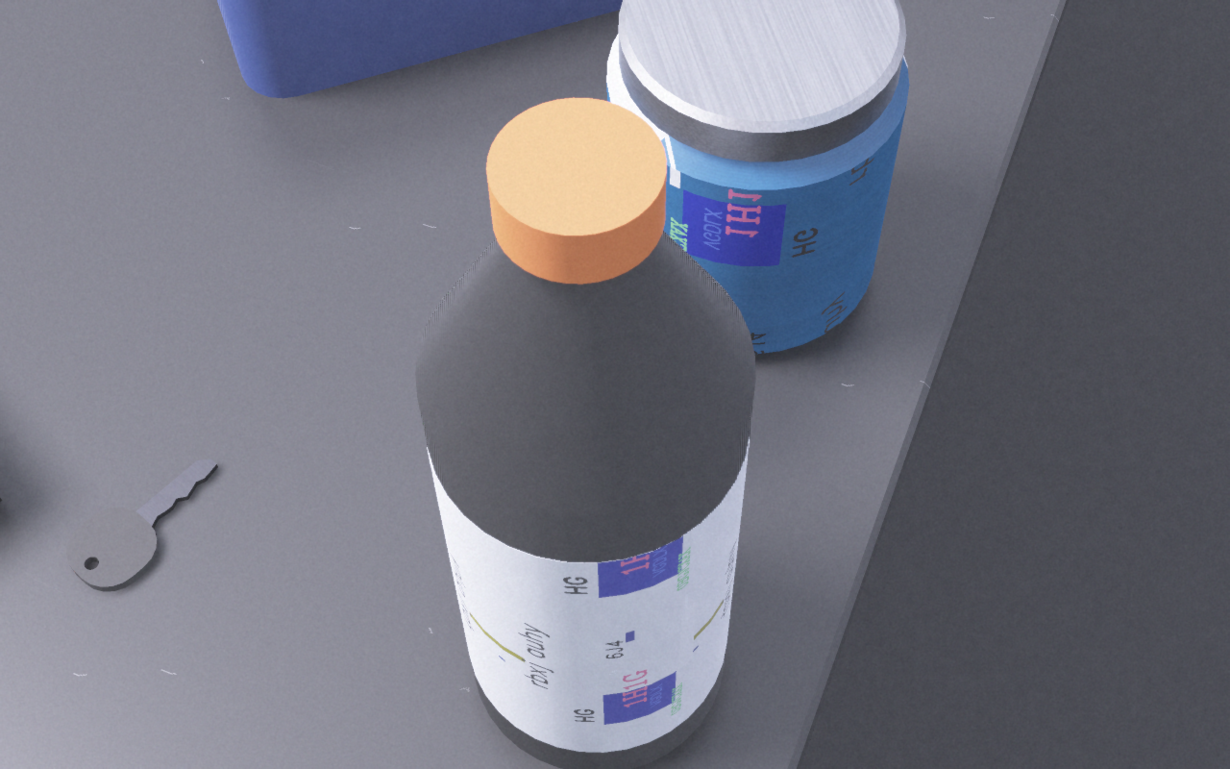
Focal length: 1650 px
**Question:** Between the bottle at (588, 446) and the key at (129, 534), what's closest to the camera?
**Answer:** The bottle.

**Question:** In three-dimensional space, how far apart are the surface at (646, 545) and the jar at (772, 144)?
**Answer:** About 13.3 cm.

**Question:** farther from camera: the surface at (578, 604) or the surface at (690, 104)?
**Answer:** The surface at (690, 104).

